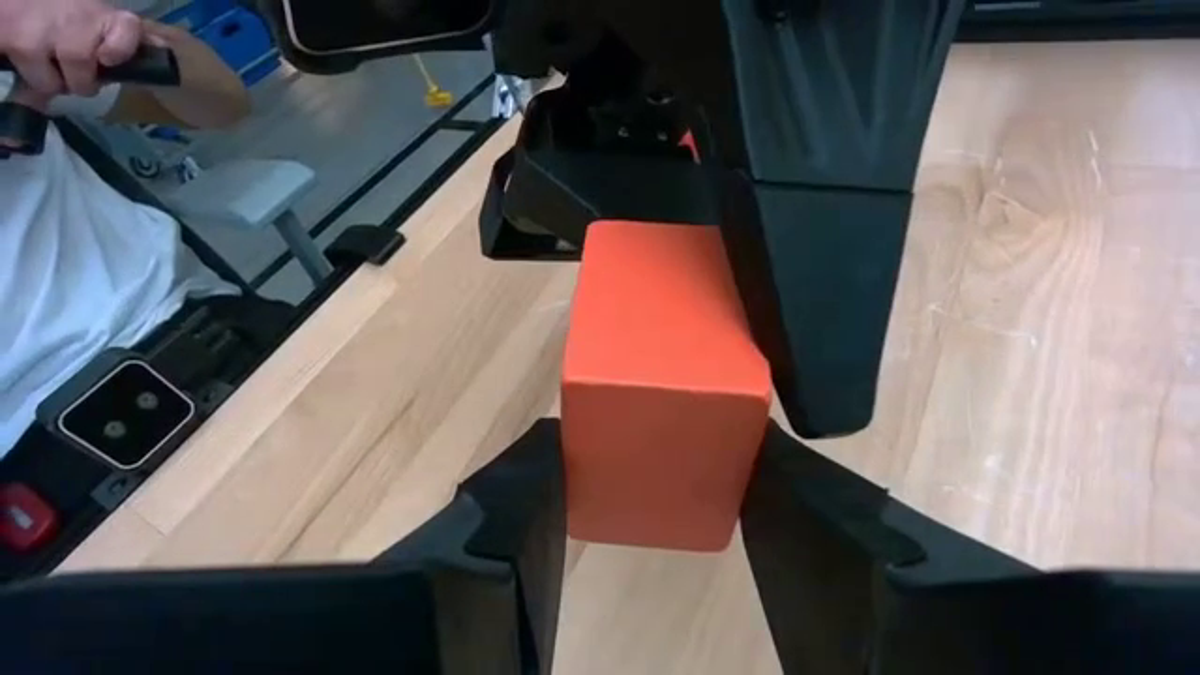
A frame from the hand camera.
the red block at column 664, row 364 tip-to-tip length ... 0.056 metres
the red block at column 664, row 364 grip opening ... 0.029 metres
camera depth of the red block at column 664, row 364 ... 0.086 metres
